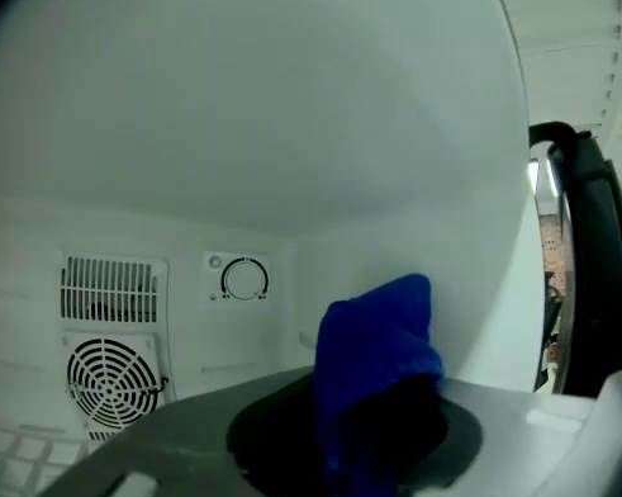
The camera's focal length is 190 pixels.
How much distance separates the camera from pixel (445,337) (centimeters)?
Around 7.6 centimetres.
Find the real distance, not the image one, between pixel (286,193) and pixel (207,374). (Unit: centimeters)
Around 17.1 centimetres.
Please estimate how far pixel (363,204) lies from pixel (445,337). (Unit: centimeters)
Around 8.7 centimetres.
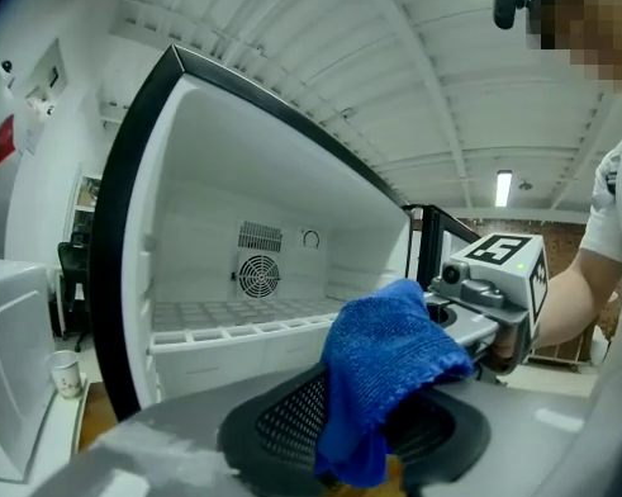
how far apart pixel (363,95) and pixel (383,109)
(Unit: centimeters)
Around 29.0 centimetres.
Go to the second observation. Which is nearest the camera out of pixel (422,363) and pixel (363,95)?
Pixel (422,363).
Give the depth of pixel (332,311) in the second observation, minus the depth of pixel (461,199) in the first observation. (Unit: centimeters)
25.7 centimetres.
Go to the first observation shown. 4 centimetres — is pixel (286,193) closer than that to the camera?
No.
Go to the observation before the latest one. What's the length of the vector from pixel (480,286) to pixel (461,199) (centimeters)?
Around 4.4 centimetres.
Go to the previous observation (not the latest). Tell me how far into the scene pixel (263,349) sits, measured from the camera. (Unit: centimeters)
Around 18.1 centimetres.
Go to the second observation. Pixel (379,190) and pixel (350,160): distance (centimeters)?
Around 7.2 centimetres.
